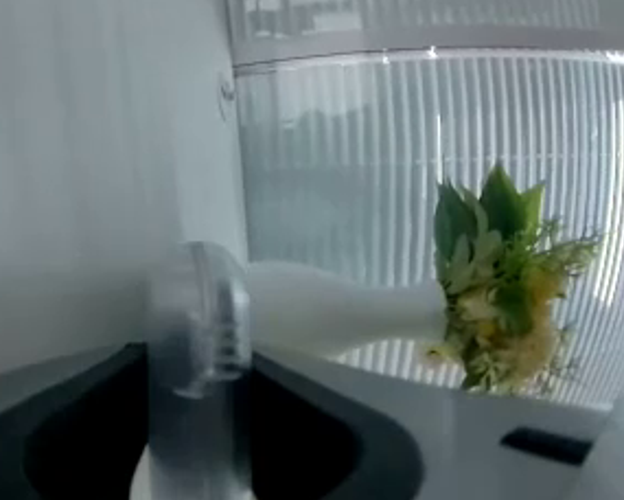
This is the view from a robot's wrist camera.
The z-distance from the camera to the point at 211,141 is 12 in.
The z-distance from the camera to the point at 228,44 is 16 in.
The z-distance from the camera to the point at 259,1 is 15 in.
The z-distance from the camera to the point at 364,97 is 17 in.
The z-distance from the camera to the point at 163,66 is 7 in.
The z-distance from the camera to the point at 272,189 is 19 in.
